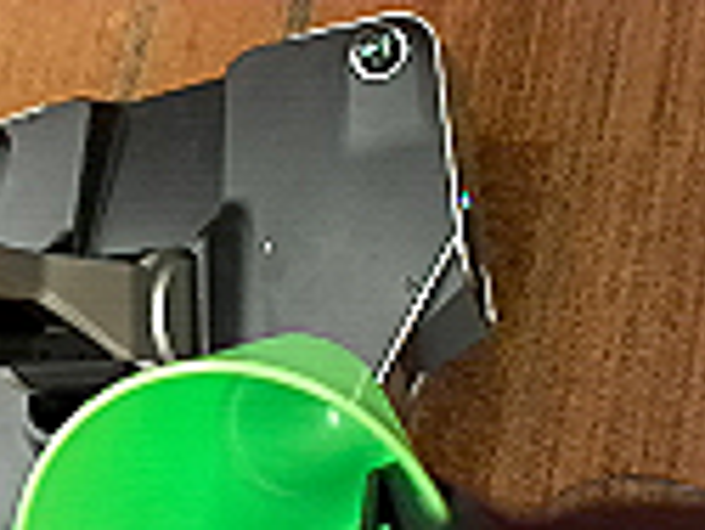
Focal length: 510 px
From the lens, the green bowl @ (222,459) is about 171 millimeters away.
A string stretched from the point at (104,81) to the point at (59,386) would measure 708 millimeters.
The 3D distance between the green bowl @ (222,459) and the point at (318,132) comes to 373 millimeters.
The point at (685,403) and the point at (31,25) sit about 1323 millimeters from each other.
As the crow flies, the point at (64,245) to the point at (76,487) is 483 millimeters.
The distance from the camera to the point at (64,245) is 551 millimeters.
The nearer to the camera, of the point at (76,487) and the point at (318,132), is the point at (76,487).
